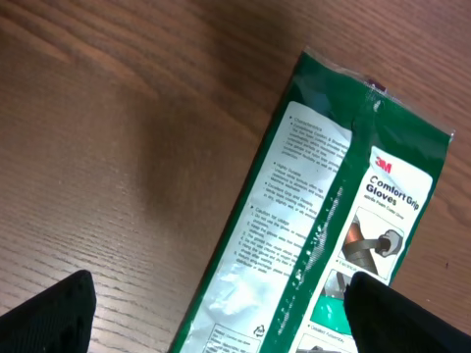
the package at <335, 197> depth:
8.8in
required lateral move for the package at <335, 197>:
right
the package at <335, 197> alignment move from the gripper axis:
3.3in right and 1.6in down
